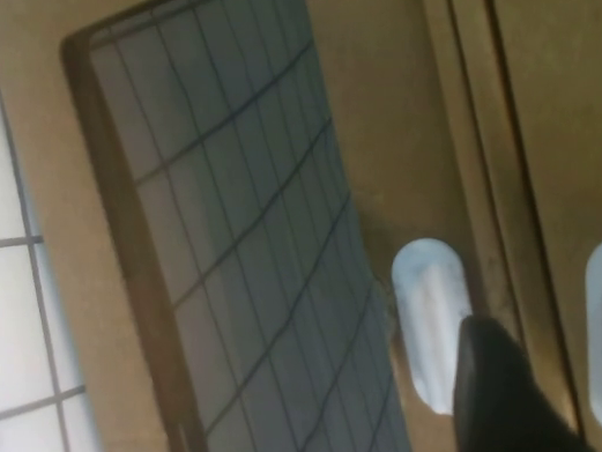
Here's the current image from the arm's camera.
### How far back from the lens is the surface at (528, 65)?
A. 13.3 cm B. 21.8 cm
A

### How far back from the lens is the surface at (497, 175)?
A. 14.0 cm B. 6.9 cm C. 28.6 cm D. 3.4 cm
A

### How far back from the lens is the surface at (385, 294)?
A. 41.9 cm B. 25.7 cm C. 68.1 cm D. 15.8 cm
D

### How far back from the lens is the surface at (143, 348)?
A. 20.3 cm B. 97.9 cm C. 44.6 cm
A

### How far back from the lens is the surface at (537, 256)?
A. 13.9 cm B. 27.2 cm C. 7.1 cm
A

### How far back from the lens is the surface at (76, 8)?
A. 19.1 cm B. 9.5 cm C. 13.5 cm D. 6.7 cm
A

